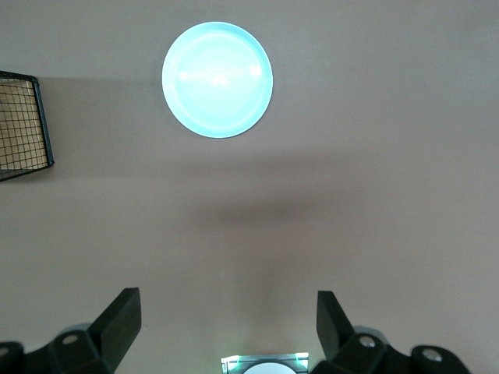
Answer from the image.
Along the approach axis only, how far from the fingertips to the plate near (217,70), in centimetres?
About 37.5 centimetres.

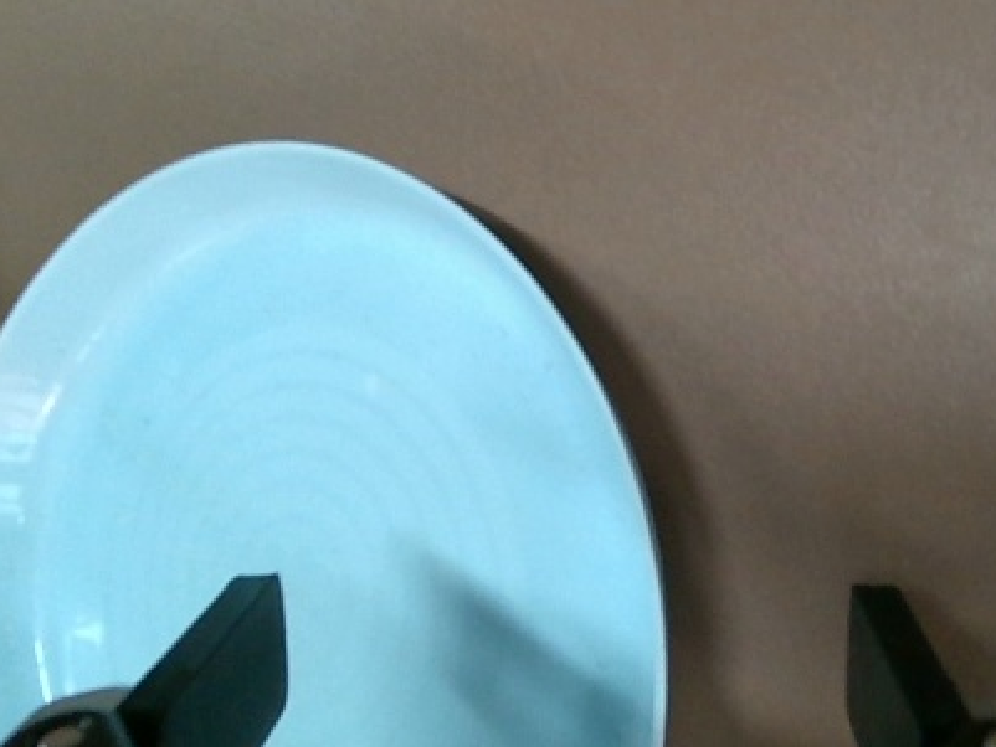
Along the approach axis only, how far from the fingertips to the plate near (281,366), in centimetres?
About 4.4 centimetres.

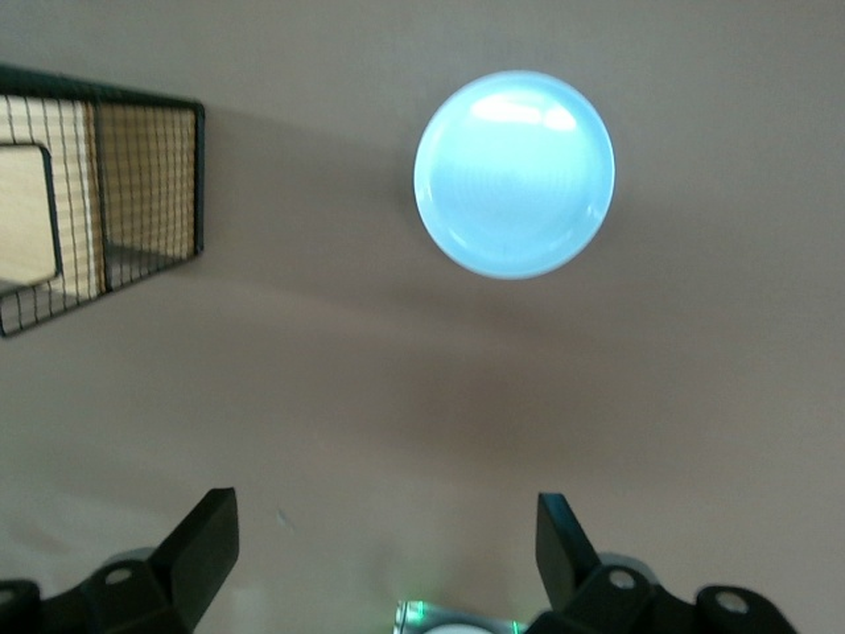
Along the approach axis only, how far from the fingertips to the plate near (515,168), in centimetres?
About 34.3 centimetres.

